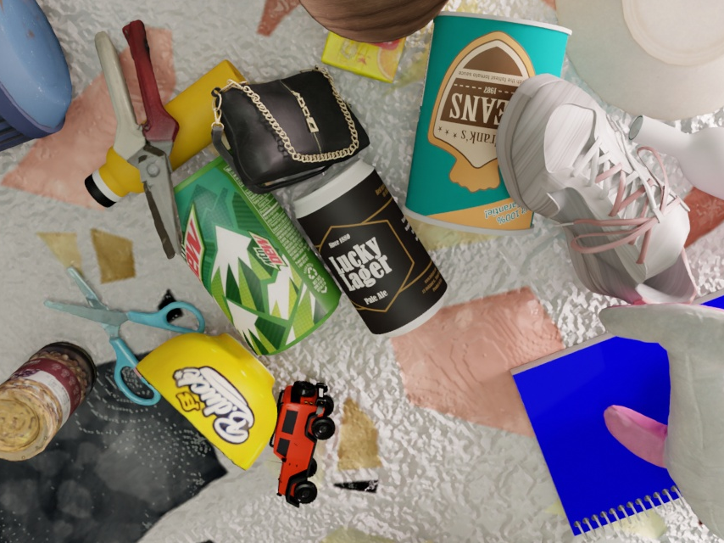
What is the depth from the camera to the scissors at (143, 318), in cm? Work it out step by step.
Edges: (45, 302), (204, 329)
True size across the line of sight: about 13.3 cm
Size in pixels = sqrt((204 - 45)^2 + (329 - 302)^2) = 161 px
Focal length: about 780 px
Depth = focal length * true size / size in pixels = 780 * 13.3 / 161 = 64.4 cm
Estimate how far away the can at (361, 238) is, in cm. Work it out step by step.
Edges: (326, 182), (418, 326)
True size across the line of sight: about 13.2 cm
Size in pixels = sqrt((418 - 326)^2 + (326 - 182)^2) = 171 px
Depth = focal length * true size / size in pixels = 780 * 13.2 / 171 = 60.2 cm
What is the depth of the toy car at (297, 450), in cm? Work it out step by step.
Edges: (317, 382), (295, 506)
True size across the line of sight: about 10.5 cm
Size in pixels = sqrt((317 - 295)^2 + (506 - 382)^2) = 126 px
Depth = focal length * true size / size in pixels = 780 * 10.5 / 126 = 65.0 cm
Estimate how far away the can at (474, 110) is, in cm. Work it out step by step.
Edges: (504, 18), (468, 231)
True size across the line of sight: about 15.8 cm
Size in pixels = sqrt((504 - 468)^2 + (231 - 18)^2) = 216 px
Depth = focal length * true size / size in pixels = 780 * 15.8 / 216 = 57.1 cm
